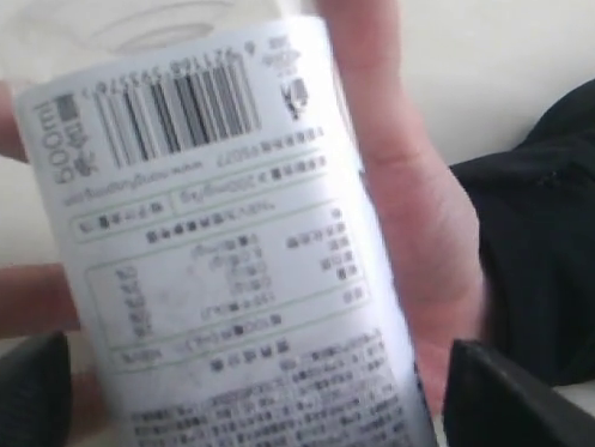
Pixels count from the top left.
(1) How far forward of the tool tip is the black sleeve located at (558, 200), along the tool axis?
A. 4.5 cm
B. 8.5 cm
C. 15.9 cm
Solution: B
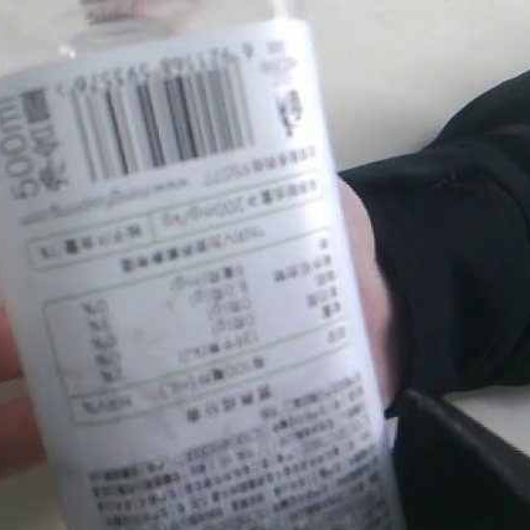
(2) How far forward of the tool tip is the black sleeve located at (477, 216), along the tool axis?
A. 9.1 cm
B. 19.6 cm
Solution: A
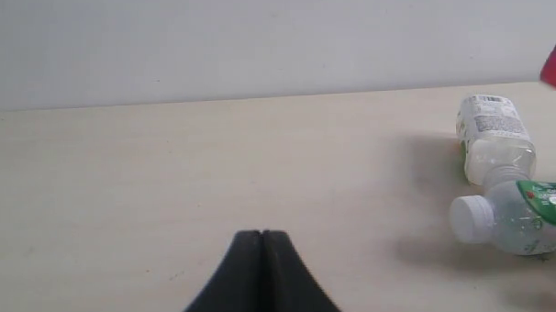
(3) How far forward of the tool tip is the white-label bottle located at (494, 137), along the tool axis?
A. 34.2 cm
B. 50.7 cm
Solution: A
